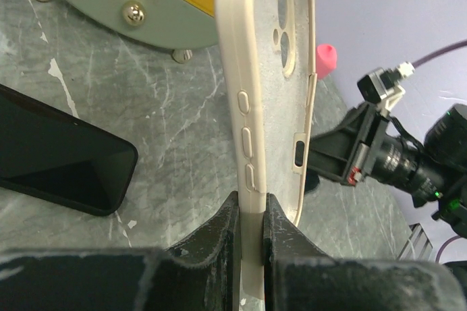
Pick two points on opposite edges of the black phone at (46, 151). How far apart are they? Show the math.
Actual span ≈ 7.6 cm
Opposite edges: (28, 194), (64, 112)
Span in the image = √((64 − 28)² + (194 − 112)²) = 90 px
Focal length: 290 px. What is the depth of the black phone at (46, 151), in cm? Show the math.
Depth = focal length × actual span / span in the image = 290 × 7.6 / 90 = 24.5 cm
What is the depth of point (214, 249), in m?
0.079
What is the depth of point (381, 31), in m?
0.693
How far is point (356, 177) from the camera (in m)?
0.330
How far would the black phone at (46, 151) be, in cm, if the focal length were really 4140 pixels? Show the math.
Depth = focal length × actual span / span in the image = 4140 × 7.6 / 90 = 349.6 cm
